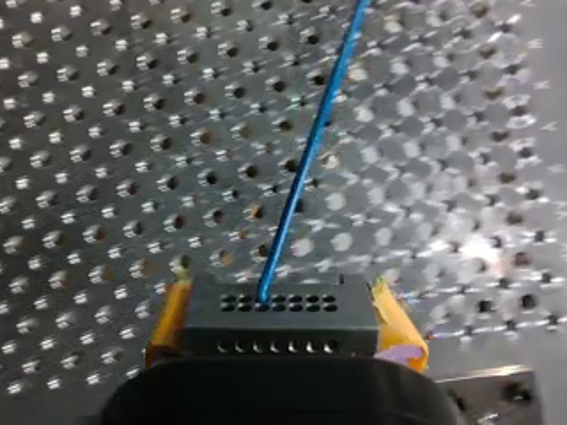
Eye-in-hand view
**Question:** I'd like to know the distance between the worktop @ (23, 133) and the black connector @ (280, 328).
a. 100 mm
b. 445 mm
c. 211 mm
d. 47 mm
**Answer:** c

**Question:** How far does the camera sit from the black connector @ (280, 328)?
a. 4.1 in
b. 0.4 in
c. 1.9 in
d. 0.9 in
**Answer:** a

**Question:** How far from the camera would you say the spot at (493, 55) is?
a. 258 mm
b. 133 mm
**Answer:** a

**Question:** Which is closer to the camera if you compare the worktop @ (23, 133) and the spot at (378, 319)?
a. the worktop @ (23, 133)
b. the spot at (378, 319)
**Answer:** b

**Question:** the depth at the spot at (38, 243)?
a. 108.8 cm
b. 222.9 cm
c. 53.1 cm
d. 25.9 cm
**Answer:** d

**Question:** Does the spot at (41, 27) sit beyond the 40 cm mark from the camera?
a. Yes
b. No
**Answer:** b

